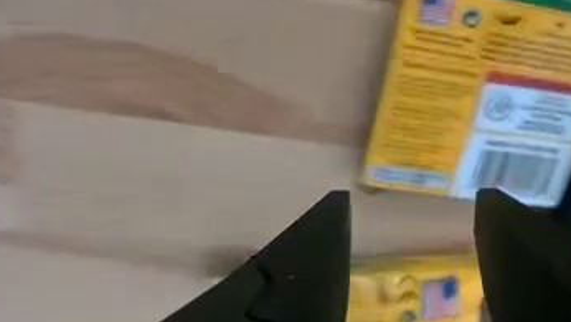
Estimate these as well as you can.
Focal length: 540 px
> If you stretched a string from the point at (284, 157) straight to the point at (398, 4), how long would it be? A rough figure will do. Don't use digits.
six centimetres
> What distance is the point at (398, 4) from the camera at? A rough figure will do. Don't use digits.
fifteen centimetres
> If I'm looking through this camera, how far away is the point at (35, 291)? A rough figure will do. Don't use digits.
twenty-one centimetres
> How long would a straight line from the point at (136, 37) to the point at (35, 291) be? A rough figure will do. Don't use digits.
ten centimetres
